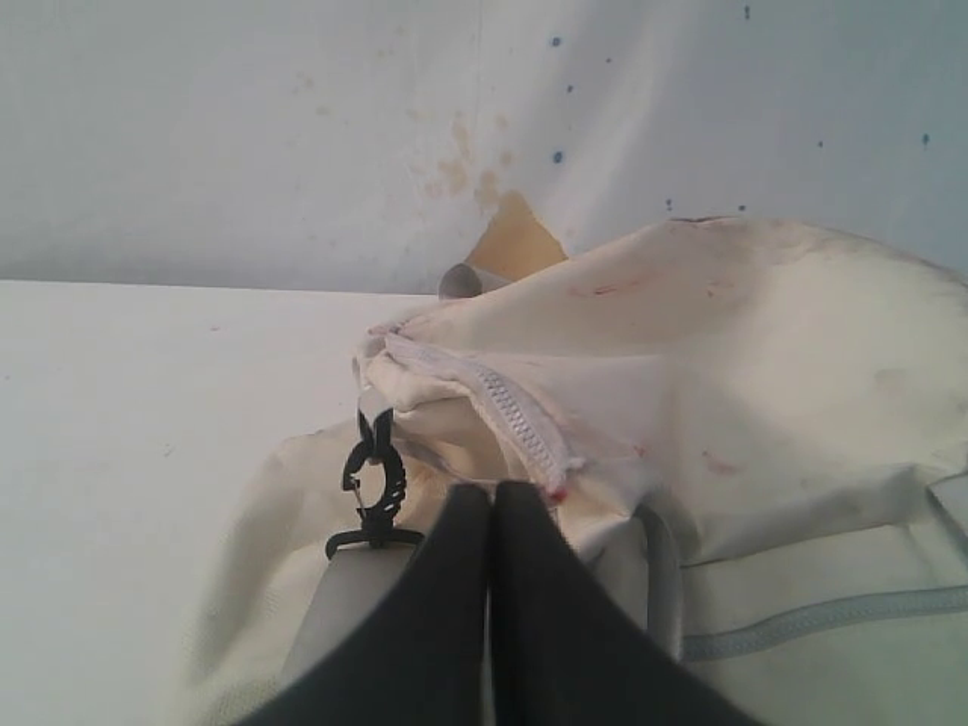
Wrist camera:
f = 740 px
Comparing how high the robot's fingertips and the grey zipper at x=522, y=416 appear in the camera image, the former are lower.
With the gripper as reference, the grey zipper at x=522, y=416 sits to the right.
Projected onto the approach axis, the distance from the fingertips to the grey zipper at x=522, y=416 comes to 5.9 inches.
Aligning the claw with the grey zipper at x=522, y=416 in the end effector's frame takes 0.5 inches to the right and 2.3 inches down.
